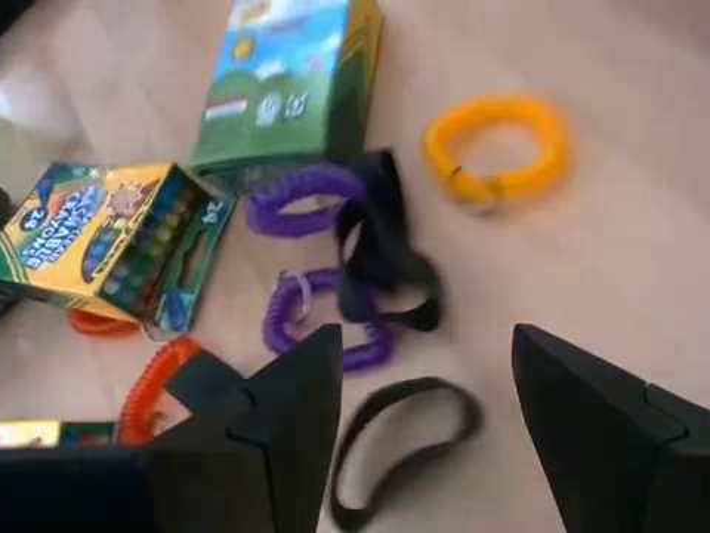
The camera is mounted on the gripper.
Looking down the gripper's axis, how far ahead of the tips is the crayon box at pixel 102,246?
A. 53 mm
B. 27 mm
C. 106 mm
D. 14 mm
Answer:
C
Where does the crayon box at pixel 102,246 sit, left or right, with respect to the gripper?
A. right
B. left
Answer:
B
